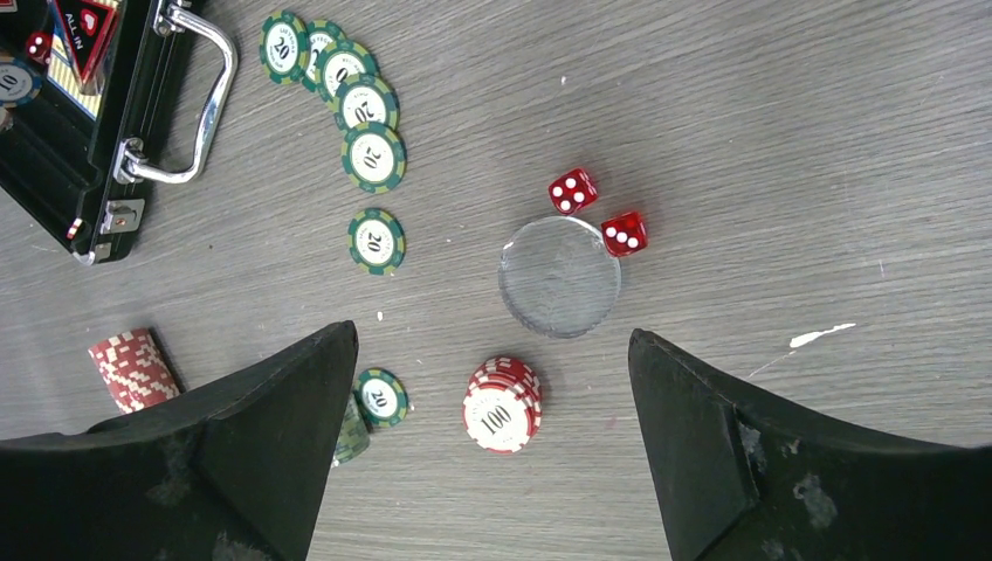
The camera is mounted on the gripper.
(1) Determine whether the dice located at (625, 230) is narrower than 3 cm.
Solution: Yep
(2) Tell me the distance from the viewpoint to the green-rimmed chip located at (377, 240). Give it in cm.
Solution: 29.9 cm
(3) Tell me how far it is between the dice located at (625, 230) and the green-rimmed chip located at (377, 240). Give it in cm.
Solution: 14.7 cm
